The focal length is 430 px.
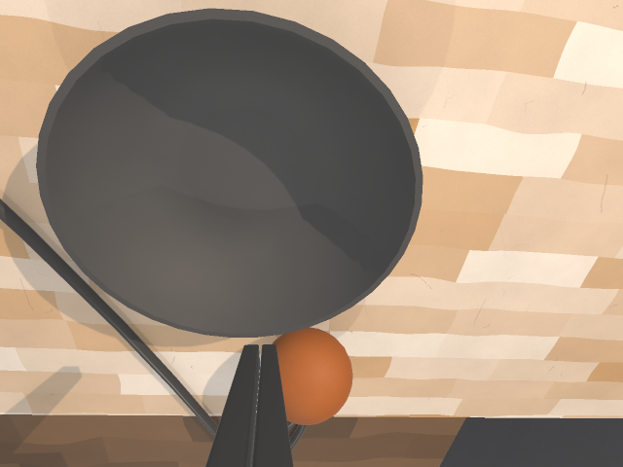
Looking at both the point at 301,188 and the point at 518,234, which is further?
the point at 518,234

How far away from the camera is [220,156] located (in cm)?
20.2

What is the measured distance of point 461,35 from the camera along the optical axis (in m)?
0.182

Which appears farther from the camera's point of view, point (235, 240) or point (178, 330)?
point (178, 330)

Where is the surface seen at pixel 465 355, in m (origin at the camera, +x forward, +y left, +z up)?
(0.311, -0.111, -0.088)

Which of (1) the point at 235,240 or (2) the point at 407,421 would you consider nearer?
(1) the point at 235,240

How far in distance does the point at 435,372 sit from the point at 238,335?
0.566 ft

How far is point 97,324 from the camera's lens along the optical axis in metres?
0.267

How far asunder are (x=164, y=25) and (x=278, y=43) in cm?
4.1

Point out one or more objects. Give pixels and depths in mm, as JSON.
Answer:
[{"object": "bowl", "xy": [229, 173], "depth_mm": 208}, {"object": "ball", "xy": [312, 375], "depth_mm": 238}]

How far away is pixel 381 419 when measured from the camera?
13.95 inches

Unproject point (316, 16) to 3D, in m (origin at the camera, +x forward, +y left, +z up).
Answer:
(0.174, -0.002, 0.088)

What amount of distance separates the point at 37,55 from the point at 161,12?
5.5 cm

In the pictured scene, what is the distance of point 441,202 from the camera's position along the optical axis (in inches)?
9.10

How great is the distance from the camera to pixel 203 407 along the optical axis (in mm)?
326

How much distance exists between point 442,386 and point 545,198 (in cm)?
17.0

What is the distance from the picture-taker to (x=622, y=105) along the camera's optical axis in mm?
205

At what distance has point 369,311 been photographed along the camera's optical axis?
0.909 ft
